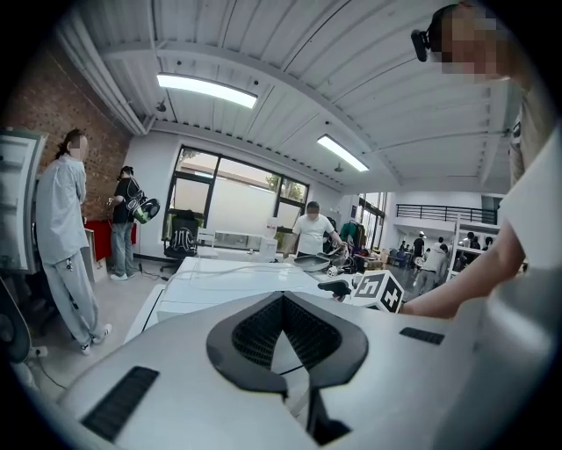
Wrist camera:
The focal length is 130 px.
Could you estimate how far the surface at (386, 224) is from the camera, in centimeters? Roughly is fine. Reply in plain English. The z-distance from the camera to the surface at (386, 224) is 552 centimeters.
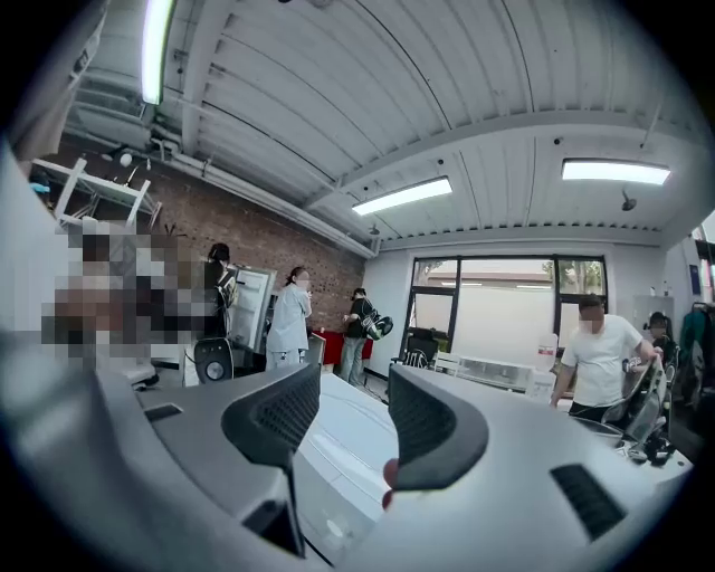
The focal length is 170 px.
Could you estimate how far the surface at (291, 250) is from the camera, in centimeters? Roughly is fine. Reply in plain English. The z-distance from the camera to the surface at (291, 250) is 275 centimeters.
